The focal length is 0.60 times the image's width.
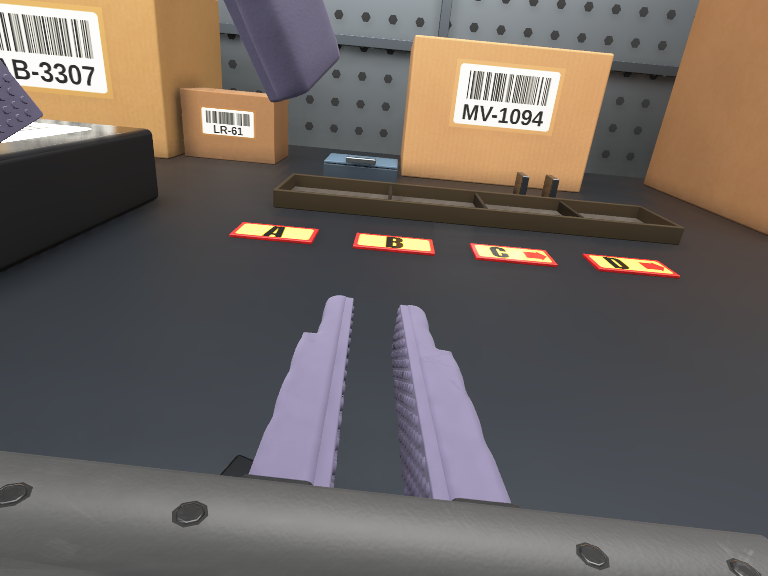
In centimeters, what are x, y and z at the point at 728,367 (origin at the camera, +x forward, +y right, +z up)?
(38.2, 28.0, -6.5)

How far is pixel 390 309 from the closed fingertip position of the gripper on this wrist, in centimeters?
21.9

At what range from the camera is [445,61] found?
0.95m

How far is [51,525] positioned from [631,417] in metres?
0.33

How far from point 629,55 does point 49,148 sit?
5.344 ft

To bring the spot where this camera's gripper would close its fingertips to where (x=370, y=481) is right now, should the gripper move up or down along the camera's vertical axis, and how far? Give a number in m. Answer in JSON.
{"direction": "down", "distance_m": 0.082}

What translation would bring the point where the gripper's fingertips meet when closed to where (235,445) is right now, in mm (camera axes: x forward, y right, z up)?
(48, -76, -69)

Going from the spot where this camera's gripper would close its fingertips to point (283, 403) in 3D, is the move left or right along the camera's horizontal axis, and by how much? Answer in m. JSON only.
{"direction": "left", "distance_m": 0.020}

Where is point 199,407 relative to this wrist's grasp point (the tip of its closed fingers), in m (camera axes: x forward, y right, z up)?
(0.074, -0.105, -0.055)

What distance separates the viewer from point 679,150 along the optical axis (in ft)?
3.58

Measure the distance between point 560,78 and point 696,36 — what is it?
15.62 inches

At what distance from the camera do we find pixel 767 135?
839 mm

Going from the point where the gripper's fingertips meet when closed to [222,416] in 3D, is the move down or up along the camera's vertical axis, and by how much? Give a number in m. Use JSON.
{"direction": "down", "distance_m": 0.059}

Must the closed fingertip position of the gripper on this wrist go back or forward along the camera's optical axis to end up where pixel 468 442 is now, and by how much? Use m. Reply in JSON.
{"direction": "back", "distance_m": 0.096}

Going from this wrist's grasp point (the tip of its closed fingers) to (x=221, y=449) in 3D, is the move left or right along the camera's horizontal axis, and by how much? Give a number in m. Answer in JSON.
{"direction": "left", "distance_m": 0.082}

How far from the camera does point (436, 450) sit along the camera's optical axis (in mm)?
107

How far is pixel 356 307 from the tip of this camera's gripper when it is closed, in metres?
0.22

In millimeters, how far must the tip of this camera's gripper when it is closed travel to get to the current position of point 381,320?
198

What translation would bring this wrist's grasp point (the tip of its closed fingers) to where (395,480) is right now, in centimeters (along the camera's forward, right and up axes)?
(3.5, 1.1, -8.3)

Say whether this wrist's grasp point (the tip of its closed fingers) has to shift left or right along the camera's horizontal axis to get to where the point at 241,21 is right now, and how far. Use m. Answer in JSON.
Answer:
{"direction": "left", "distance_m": 0.027}
